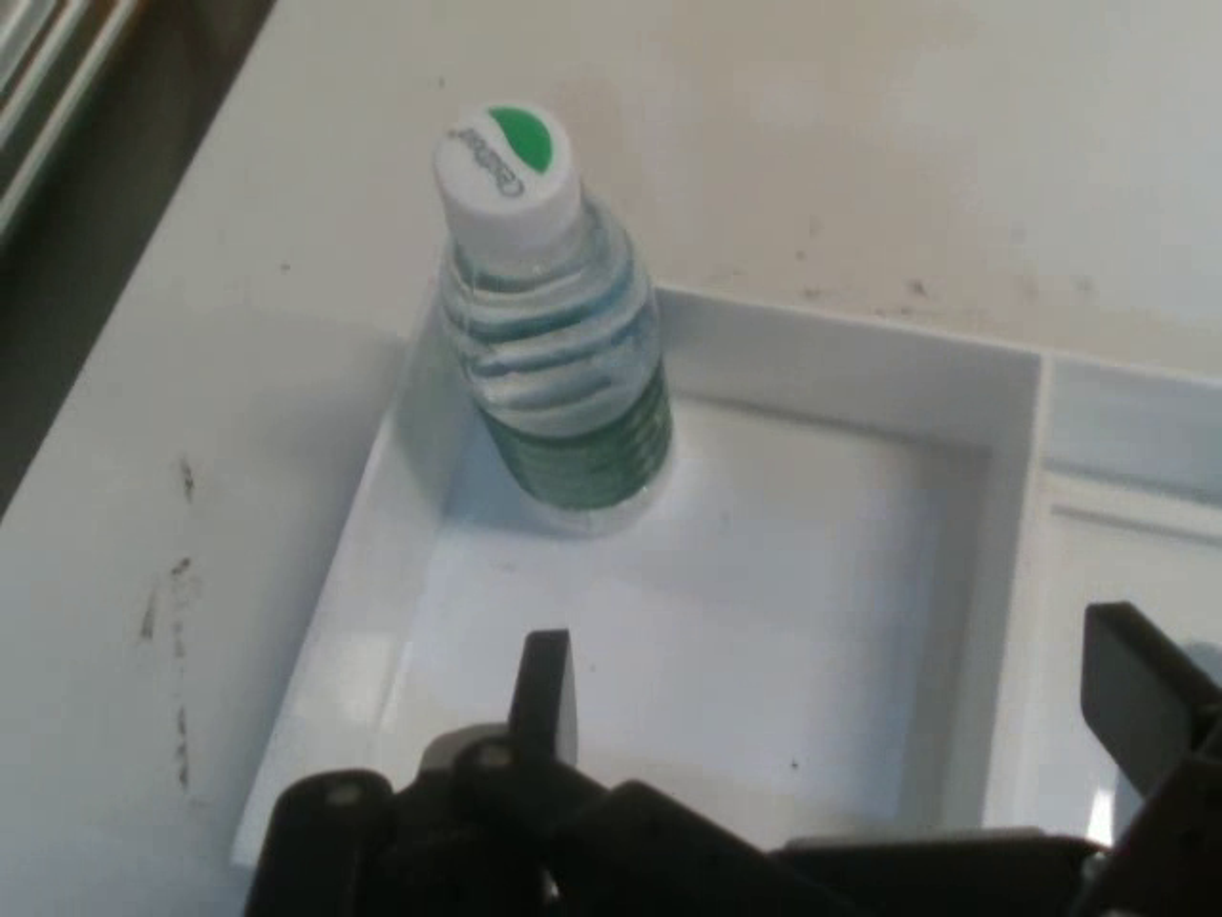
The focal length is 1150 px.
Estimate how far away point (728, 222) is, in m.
0.470
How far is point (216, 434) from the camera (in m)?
0.452
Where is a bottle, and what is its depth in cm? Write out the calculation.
Pixel: (545, 291)
Edges: (457, 354), (649, 278)
Size in the image = √((649 − 457)² + (354 − 278)²) = 206 px
True size ≈ 5.6 cm
Depth = focal length × true size / size in the image = 1150 × 5.6 / 206 = 31.3 cm
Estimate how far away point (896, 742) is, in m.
0.385
